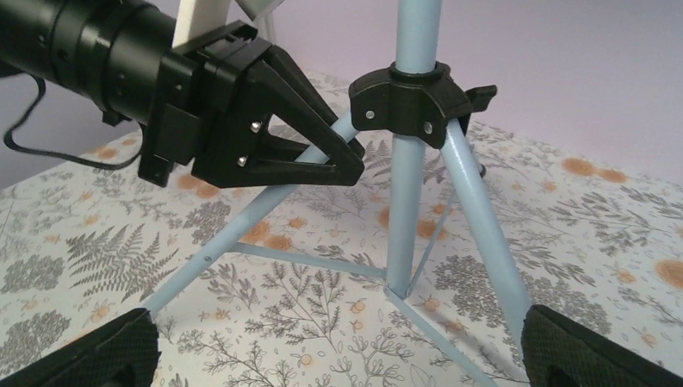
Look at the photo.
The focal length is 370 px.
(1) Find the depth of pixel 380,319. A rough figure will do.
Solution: 34 centimetres
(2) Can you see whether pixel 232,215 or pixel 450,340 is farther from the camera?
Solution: pixel 232,215
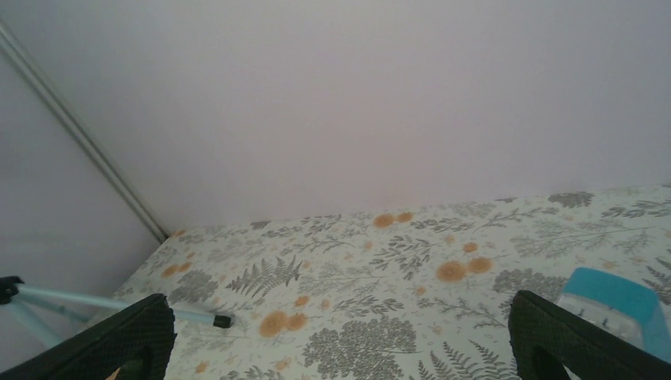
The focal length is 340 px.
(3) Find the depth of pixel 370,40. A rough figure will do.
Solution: 49 centimetres
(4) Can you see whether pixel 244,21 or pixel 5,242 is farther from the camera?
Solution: pixel 5,242
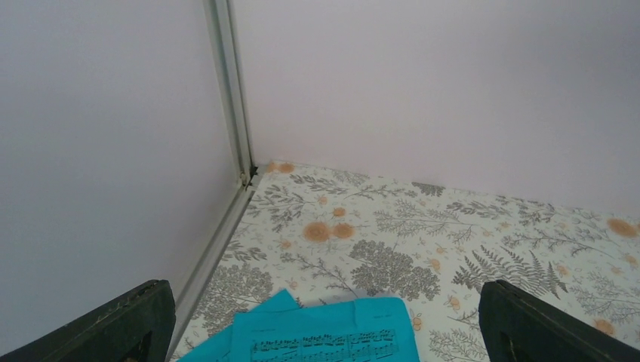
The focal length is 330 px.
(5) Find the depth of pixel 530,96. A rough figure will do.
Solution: 45 centimetres
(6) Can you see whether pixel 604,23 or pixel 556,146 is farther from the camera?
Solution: pixel 556,146
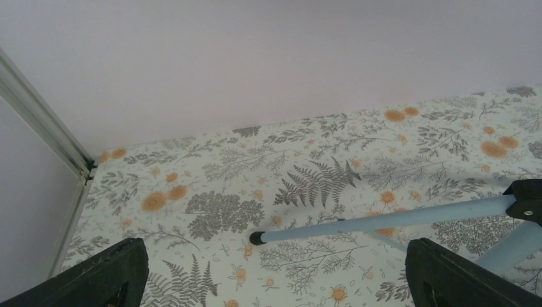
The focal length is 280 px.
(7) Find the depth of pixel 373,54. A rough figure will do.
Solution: 50 centimetres
